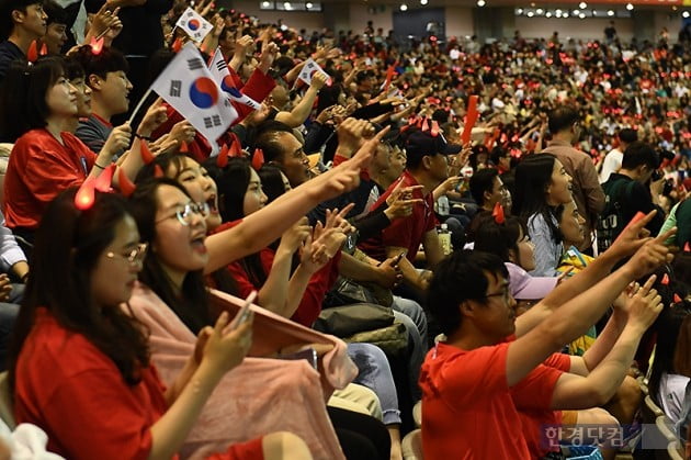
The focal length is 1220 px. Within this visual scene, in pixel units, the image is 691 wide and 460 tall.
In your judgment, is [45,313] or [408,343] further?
[408,343]

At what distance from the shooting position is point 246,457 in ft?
8.41

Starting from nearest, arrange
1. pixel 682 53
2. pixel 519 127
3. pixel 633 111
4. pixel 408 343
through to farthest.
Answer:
pixel 408 343
pixel 519 127
pixel 633 111
pixel 682 53

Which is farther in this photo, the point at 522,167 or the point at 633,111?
the point at 633,111

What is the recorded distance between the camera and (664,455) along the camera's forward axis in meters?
4.14

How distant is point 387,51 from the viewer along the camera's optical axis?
931 inches

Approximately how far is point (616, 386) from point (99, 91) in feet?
8.55

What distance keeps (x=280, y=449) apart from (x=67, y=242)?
610 mm

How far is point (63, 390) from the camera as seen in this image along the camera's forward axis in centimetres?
229

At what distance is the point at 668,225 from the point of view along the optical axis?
21.1 feet

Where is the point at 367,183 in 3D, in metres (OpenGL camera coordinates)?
(0.10, 0.21, -5.64)

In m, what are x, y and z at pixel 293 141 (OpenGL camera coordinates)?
(-0.20, 0.35, -4.78)

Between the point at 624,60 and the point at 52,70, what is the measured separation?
76.2 feet

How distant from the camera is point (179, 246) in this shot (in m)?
2.78

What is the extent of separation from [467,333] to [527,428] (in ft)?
1.28

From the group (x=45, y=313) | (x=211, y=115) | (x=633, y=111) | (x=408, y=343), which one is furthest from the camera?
(x=633, y=111)

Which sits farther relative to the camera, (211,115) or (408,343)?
(408,343)

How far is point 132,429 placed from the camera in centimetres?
229

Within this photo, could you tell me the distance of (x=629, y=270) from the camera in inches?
118

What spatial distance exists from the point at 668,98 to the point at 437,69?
4608mm

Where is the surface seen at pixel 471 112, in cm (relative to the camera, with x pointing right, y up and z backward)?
(80, 75, -776)

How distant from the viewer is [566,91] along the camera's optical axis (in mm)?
22344

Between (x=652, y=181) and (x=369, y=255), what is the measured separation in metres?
3.52
